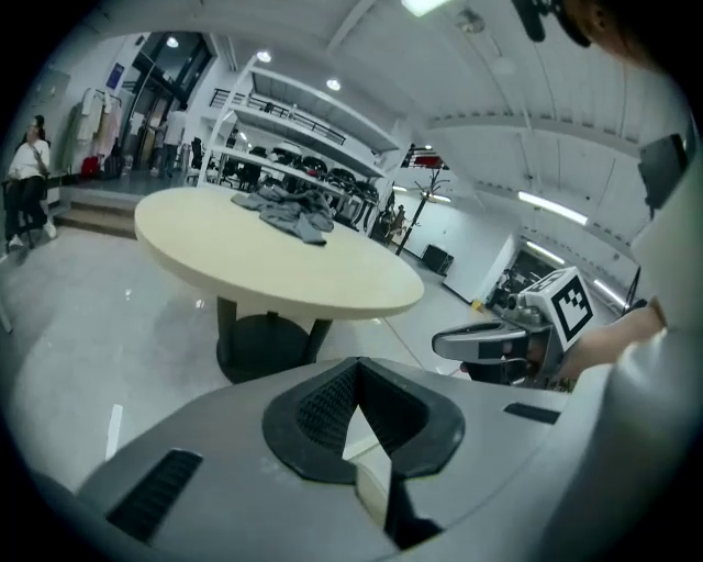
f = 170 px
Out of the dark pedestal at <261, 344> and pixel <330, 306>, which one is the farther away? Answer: dark pedestal at <261, 344>
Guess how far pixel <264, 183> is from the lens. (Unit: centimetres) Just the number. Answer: 144.7
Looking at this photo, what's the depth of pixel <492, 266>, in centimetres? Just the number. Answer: 369.5
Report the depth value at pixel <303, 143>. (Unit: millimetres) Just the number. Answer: 1558
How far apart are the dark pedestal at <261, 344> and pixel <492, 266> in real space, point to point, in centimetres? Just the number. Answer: 518.7
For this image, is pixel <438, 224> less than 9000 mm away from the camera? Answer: yes
